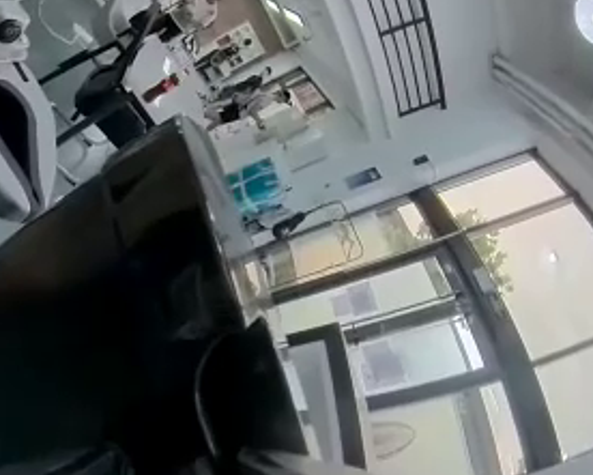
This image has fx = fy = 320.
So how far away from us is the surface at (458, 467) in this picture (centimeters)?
Close to 262.7cm.
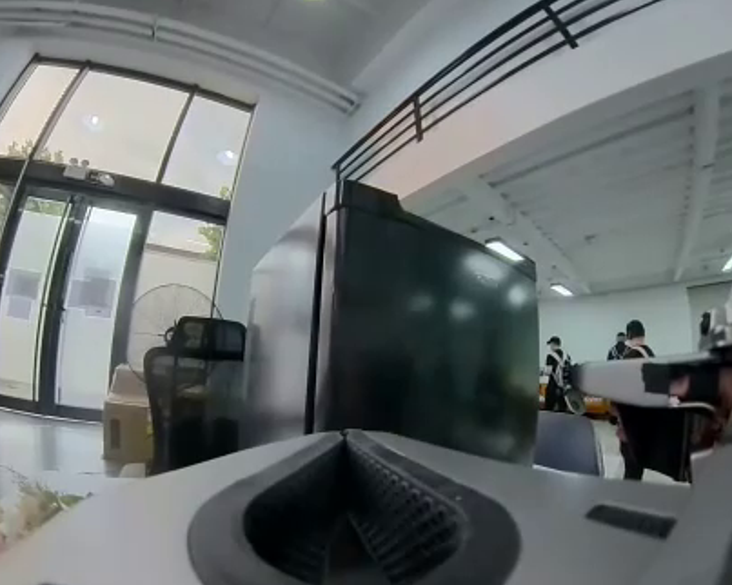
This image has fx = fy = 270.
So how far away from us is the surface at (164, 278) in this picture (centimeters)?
Close to 269.6cm.
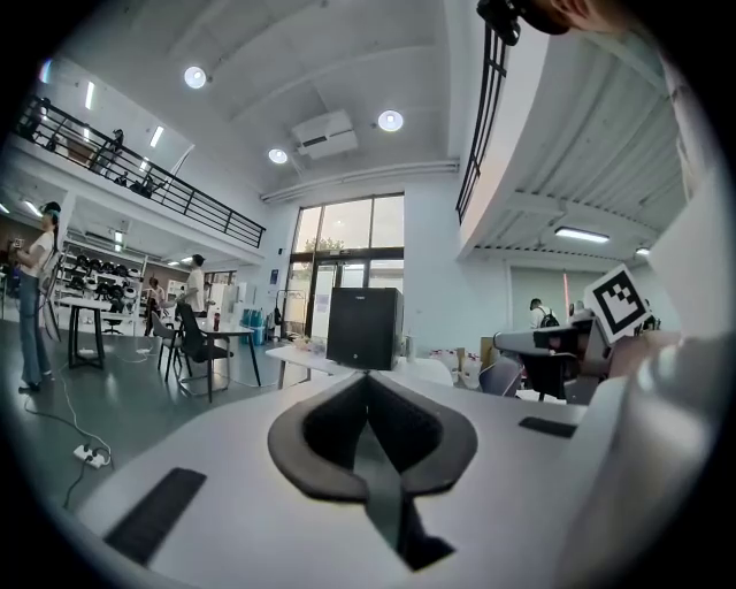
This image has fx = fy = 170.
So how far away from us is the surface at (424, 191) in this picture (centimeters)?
Close to 417.7cm.
